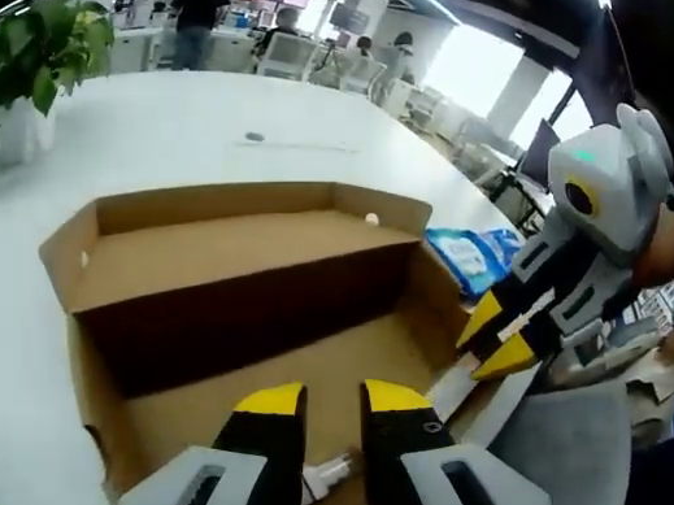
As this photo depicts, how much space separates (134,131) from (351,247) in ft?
1.517

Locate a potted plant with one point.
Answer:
(25, 57)

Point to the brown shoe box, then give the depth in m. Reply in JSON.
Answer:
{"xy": [337, 382], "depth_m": 0.220}

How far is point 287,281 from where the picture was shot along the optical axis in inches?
7.35

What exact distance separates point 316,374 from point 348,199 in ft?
0.718

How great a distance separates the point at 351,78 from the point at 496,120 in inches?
115.63

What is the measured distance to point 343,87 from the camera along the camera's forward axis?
2.710m

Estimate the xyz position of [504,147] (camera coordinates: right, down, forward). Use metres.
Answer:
(2.894, -1.846, 3.856)

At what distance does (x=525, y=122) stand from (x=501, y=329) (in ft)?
16.895

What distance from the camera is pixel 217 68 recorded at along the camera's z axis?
7.225ft

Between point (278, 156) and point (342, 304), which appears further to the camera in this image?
point (278, 156)

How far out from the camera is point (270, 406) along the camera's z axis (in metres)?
0.081

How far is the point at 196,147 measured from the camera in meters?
0.390

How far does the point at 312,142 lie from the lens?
0.545 m

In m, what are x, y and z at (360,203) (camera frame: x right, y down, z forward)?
(0.029, -0.061, 0.335)

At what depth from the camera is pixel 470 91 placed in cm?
393.8

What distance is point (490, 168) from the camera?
2.155 meters

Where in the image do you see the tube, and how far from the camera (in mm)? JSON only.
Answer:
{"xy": [329, 475], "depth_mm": 141}

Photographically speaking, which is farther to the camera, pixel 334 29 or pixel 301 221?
pixel 334 29

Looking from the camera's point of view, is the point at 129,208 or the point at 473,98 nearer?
the point at 129,208
